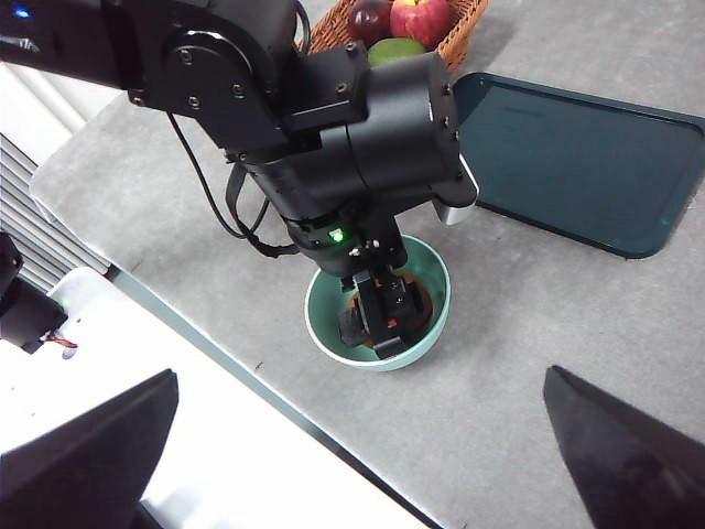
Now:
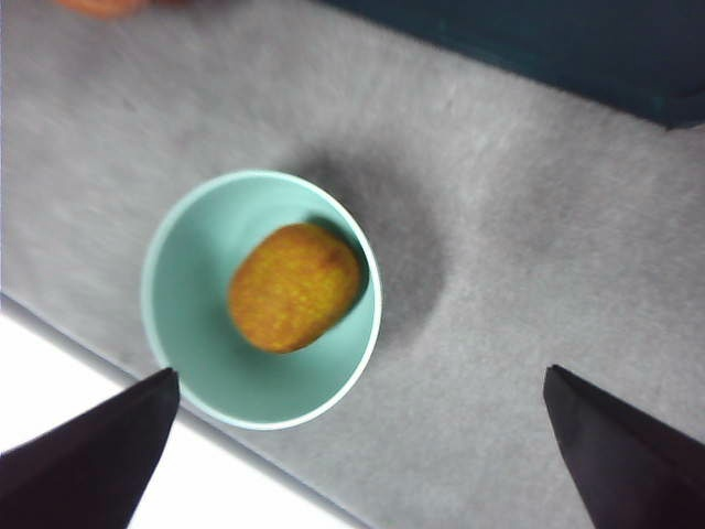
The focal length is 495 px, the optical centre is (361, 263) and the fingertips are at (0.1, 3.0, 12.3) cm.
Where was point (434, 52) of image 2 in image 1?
[492, 213]
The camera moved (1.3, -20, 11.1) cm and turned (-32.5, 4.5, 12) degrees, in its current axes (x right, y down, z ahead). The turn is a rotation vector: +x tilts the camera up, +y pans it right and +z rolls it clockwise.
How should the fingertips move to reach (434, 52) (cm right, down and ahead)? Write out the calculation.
Same point in image 1: (492, 213)
Lens distortion: small
Corrected for the turn = (492, 213) rotated by (32.5, -4.5, -12) degrees = (429, -154)
Parallax in y = -154 − 52 = -206 px
Pixels from centre = -154 − 263 = -417 px
Depth = (focal length × move down − pixels from centre × move ahead) / parallax = (495 × (-20) − (-417) × 11.1) / (-206) = (-9900 − (-4628.7)) / (-206) = -5271.3 / (-206) = 25.6 cm
Right of the camera = (x − centre x) × depth / focal length = (434 − 361) × 25.6 / 495 = 3.8 cm
Down from the camera = (y − centre y) × depth / focal length = (52 − 263) × 25.6 / 495 = -10.9 cm
From the fingertips = (right, down, depth) − fingertips = (3.8, -10.9, 25.6) − (0.1, 3.0, 12.3) = (3.7, -13.9, 13.3) cm
Between the fingers? no
